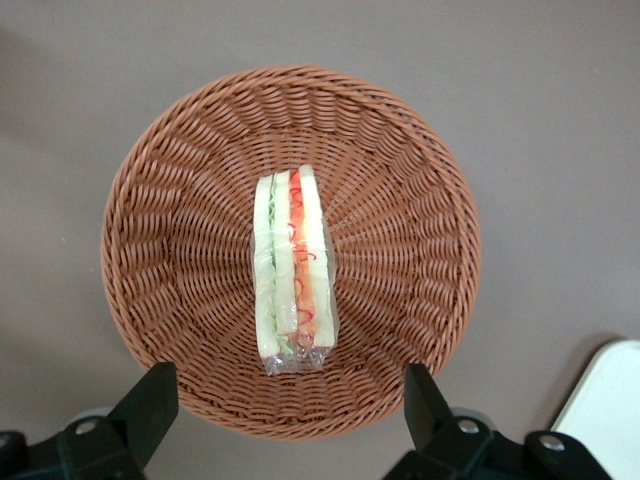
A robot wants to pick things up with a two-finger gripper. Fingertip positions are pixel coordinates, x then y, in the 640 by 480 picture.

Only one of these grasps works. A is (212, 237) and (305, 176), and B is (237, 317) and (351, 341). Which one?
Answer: B

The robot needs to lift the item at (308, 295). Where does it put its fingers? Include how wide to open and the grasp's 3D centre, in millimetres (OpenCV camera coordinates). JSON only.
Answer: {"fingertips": [[234, 306], [355, 292]], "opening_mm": 80, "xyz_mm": [-18, 35, 253]}

